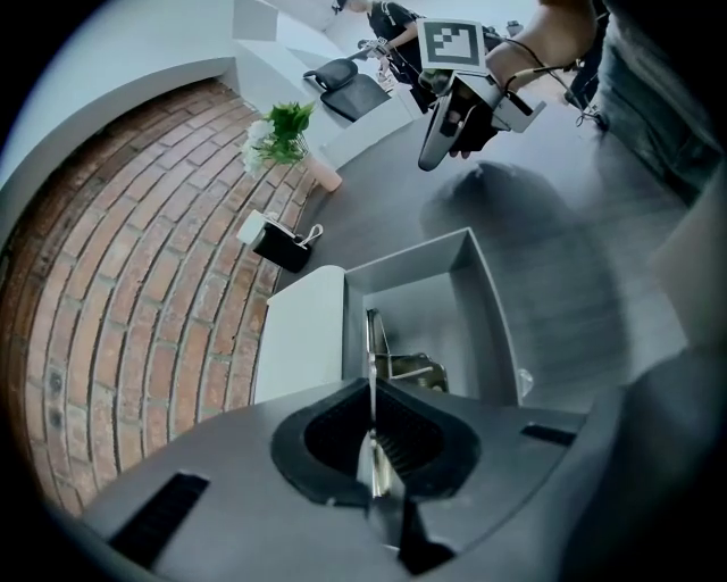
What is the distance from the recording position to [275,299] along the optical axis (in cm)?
22.3

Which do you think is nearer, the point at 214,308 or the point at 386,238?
the point at 386,238

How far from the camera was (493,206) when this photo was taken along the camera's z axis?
170mm

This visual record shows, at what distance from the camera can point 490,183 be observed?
182 mm

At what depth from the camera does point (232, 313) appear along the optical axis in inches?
13.40

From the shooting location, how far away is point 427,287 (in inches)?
7.16

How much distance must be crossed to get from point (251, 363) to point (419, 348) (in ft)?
1.29

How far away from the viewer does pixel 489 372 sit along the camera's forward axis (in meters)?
0.12

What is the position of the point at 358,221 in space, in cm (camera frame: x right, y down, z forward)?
(-1.7, -14.0, 32.5)

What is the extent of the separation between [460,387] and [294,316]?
0.602 feet

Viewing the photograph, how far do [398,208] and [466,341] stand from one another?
0.755 feet

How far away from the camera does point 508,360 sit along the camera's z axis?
85 millimetres

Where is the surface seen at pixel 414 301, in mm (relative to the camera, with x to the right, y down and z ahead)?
(52, 11, 185)

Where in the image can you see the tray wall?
(491, 307)

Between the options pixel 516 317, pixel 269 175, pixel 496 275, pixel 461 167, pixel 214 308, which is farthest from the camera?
pixel 269 175

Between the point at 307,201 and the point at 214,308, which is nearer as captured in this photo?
the point at 214,308

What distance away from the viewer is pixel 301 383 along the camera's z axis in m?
0.14

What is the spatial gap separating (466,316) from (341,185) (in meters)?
0.49
